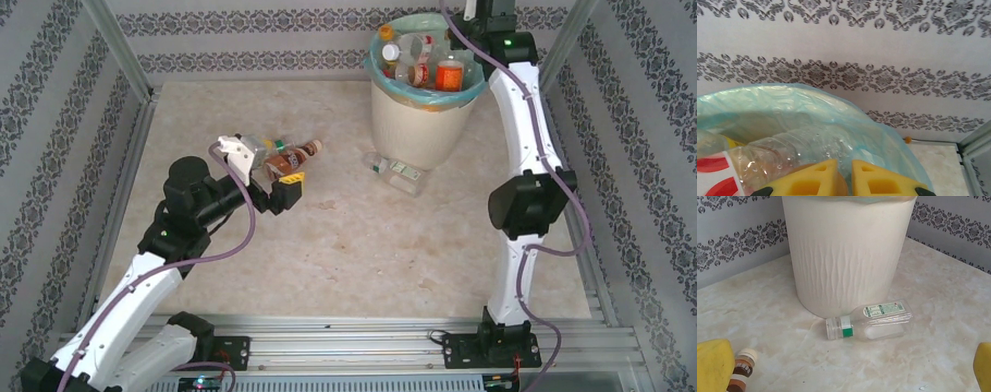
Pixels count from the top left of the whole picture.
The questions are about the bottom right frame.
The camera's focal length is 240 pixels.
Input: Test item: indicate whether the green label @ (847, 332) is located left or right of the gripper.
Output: left
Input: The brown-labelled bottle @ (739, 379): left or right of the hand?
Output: left
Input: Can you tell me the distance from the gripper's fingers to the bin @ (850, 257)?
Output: 31.3 cm
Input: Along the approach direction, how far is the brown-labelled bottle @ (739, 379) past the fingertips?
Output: 16.6 cm
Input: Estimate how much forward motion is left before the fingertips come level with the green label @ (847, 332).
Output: 28.0 cm
